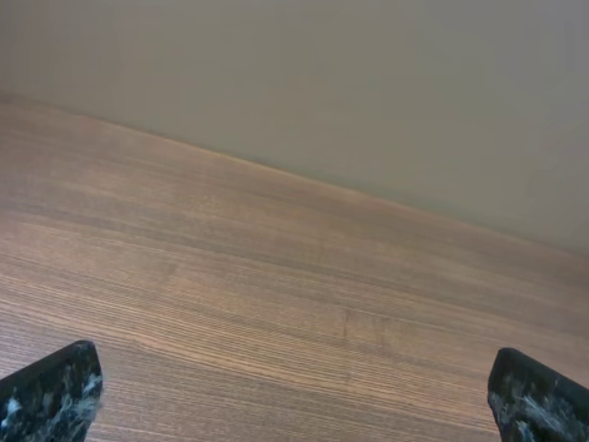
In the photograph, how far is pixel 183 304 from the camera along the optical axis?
1.117 feet

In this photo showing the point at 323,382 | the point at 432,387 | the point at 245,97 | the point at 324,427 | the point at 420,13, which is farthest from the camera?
the point at 245,97

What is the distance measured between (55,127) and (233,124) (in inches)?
9.44

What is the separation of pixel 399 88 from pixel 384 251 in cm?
24.0

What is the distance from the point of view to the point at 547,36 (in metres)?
0.532

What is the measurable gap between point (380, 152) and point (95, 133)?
0.415 metres

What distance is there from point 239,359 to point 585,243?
2.174 ft

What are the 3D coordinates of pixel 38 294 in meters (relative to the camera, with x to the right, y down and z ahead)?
(-0.195, 0.056, 0.308)

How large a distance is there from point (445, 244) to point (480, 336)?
177 mm

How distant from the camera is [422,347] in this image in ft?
1.226

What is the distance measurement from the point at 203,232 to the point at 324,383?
208mm

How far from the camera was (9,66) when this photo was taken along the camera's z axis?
58.4cm

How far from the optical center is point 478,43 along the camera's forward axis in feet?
1.775

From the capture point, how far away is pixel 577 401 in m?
0.067

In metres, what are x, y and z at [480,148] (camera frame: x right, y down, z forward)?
(0.285, -0.111, 0.613)

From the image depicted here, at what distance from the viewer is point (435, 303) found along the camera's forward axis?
440mm

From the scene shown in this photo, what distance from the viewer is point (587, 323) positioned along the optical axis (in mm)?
489

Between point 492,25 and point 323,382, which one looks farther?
point 492,25

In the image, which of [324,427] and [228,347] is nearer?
[324,427]

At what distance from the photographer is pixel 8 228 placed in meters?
0.361

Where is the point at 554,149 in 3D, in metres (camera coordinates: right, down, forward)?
(0.396, -0.109, 0.606)

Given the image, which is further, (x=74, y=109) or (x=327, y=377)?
(x=74, y=109)

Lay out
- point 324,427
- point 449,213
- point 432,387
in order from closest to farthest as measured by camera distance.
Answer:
1. point 324,427
2. point 432,387
3. point 449,213
